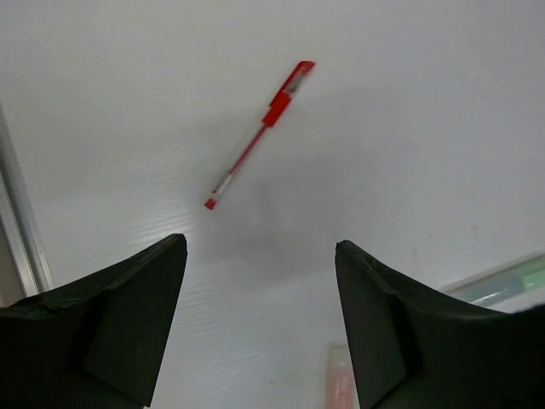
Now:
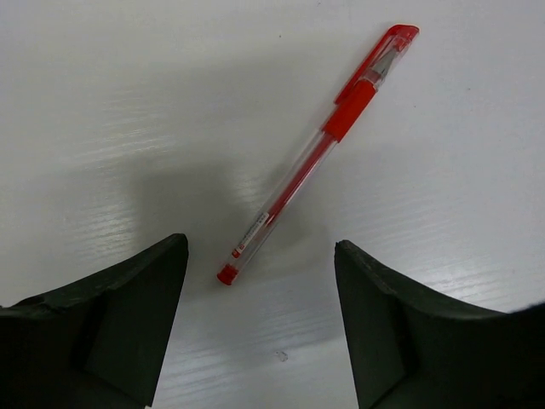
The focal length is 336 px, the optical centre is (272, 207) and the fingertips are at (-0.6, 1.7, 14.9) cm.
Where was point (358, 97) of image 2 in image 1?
[280, 102]
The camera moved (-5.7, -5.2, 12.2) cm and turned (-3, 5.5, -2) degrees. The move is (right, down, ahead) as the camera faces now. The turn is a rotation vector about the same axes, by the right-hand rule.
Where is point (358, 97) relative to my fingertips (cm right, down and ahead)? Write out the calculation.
Same point in image 1: (280, 102)
Lens distortion: small
Without the rotation = (280, 102) rotated by (3, -5.5, 2) degrees = (252, 82)
Parallax in x = 252 − 358 = -106 px
Pixels from centre = 252 − 272 = -20 px
Depth = (focal length × move right − pixels from centre × move ahead) / parallax = (336 × (-5.7) − (-20) × 12.2) / (-106) = (-1915.2 − (-244)) / (-106) = -1671.2 / (-106) = 15.8 cm
Right of the camera = (x − centre x) × depth / focal length = (358 − 272) × 15.8 / 336 = 4.0 cm
Down from the camera = (y − centre y) × depth / focal length = (97 − 207) × 15.8 / 336 = -5.2 cm
From the fingertips = (right, down, depth) − fingertips = (4.0, -5.2, 15.8) − (-0.6, 1.7, 14.9) = (4.6, -6.9, 0.9) cm
Would the fingertips close on that exact spot? no
